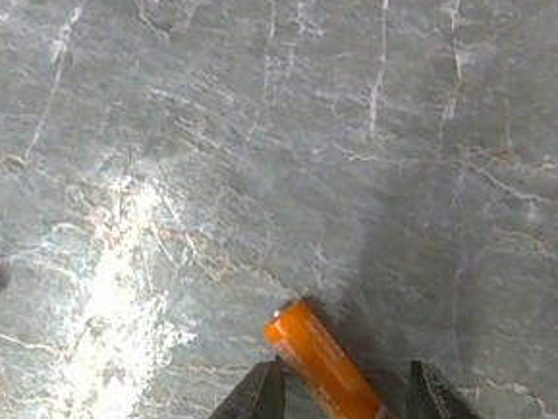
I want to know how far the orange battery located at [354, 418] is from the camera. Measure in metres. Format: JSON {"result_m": 0.147}
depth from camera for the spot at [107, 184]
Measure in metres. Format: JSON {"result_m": 0.157}
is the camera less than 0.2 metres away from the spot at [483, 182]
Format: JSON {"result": true}
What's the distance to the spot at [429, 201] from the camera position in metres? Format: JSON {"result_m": 0.150}
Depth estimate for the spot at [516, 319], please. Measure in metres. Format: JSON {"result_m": 0.149}
